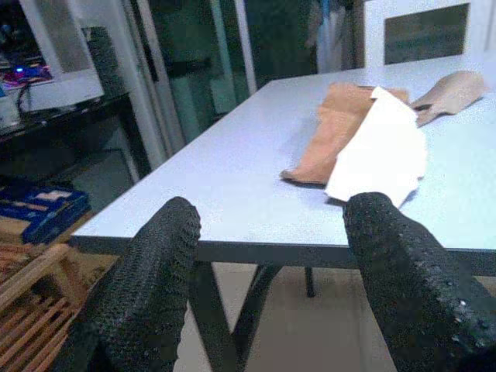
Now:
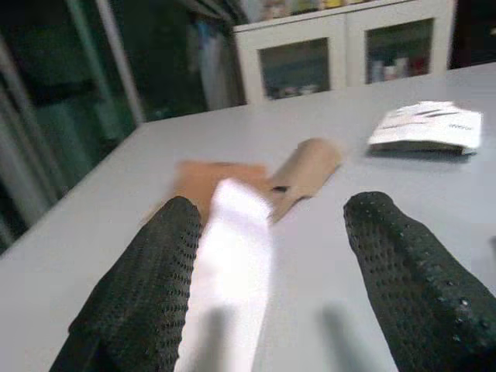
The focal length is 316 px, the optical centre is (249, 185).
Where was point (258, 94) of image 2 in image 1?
[377, 65]
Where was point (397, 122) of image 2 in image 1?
out of view
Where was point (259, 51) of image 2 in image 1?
[385, 20]
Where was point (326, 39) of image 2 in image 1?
[467, 6]
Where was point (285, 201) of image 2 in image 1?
[428, 114]
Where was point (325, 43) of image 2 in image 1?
[463, 11]
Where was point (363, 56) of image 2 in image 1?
out of view
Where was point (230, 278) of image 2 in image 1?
[394, 139]
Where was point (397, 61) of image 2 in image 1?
out of view
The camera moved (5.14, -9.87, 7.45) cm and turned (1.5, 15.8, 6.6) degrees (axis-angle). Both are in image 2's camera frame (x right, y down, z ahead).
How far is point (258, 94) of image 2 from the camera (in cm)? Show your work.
Match in image 1: (377, 65)
Lens distortion: small
Corrected for the turn = (377, 65) rotated by (-1.5, -15.8, -6.6) degrees = (270, 73)
Shift in y = 73 - 94 = -21 px
Pixels from centre = 73 - 185 = -112 px
Depth = (focal length * move down - pixels from centre * move ahead) / shift = (316 * (-9.87) - (-112) * 7.45) / (-21) = (-3118.92 - (-834.4)) / (-21) = -2284.52 / (-21) = 108.8 cm
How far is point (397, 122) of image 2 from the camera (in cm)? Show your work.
Match in image 1: out of view, so can't triangulate
Depth: about 38.7 cm
